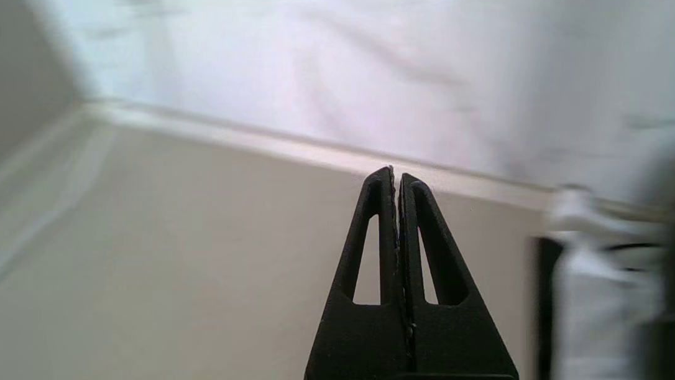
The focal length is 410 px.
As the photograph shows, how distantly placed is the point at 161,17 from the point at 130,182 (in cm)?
25.8

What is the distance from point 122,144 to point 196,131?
0.122 metres

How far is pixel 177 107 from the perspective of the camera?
0.752 m

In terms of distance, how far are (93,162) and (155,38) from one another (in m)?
0.224

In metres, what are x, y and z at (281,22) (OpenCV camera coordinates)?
(-0.078, -0.237, 0.580)

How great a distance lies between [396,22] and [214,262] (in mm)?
392

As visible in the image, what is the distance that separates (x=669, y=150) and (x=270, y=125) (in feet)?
1.952

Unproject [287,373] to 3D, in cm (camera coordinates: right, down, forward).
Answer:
(-5.4, 19.9, 43.5)

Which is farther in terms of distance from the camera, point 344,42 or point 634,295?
point 344,42

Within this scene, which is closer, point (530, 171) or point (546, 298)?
point (546, 298)

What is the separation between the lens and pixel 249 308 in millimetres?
486

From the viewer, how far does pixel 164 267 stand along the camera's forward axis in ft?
1.735

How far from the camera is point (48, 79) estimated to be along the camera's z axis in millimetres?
685

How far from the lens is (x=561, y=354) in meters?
0.445

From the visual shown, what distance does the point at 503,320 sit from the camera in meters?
0.474

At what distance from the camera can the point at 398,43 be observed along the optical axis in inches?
21.53

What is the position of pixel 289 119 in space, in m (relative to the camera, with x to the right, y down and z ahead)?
(-0.079, -0.118, 0.689)

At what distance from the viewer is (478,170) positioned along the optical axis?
639 millimetres

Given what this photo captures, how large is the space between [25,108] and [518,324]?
79.3 cm

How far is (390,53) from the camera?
560 millimetres
